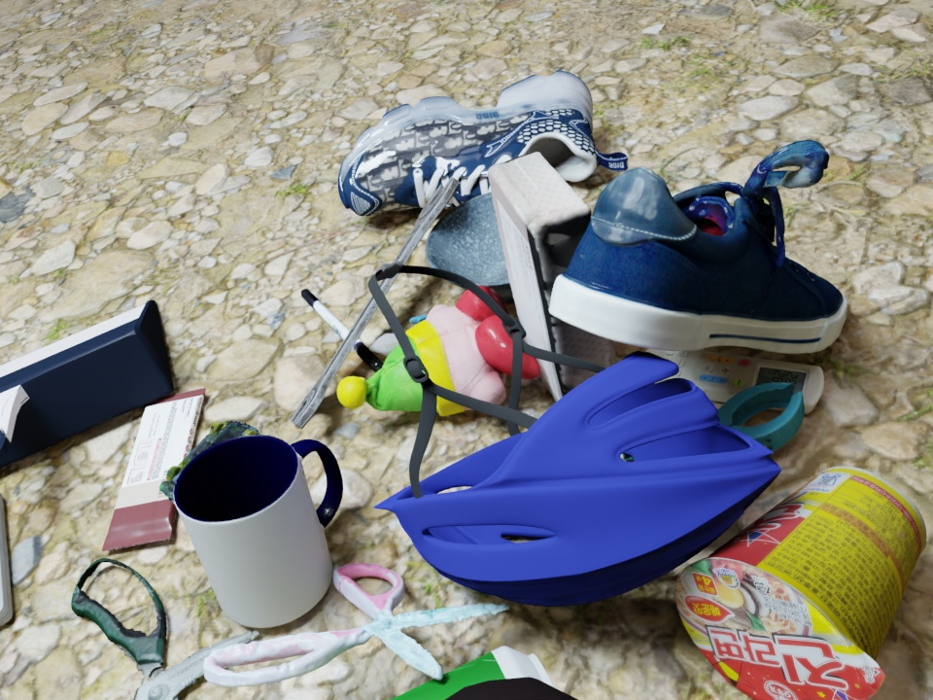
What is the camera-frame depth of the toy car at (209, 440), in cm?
68.4
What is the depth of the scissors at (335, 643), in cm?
50.5
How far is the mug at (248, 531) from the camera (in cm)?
58.2
